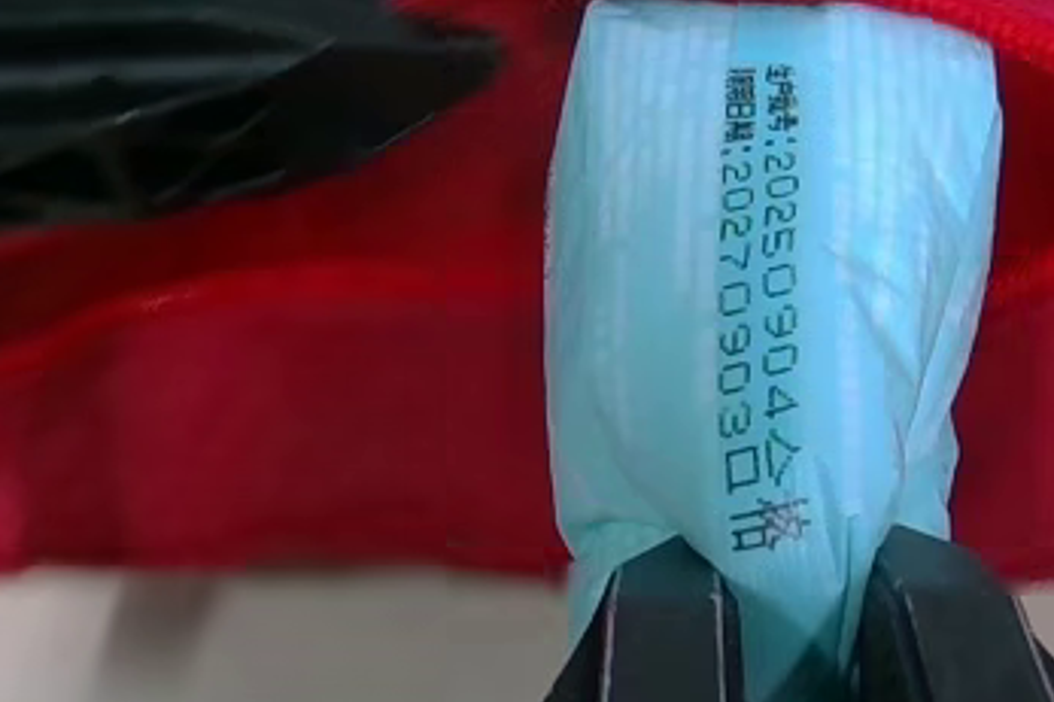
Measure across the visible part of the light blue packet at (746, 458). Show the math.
True size ≈ 3.3 cm
Edges: (548, 429), (951, 489)
Apparent size = √((951 − 548)² + (489 − 429)²) = 407 px
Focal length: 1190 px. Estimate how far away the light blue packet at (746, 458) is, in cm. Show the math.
Distance = focal length × true size ÷ apparent size = 1190 × 3.3 ÷ 407 = 9.6 cm
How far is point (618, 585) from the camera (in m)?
0.079
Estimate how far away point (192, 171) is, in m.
0.140
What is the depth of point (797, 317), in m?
0.088
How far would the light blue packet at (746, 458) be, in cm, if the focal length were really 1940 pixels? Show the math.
Distance = focal length × true size ÷ apparent size = 1940 × 3.3 ÷ 407 = 15.7 cm
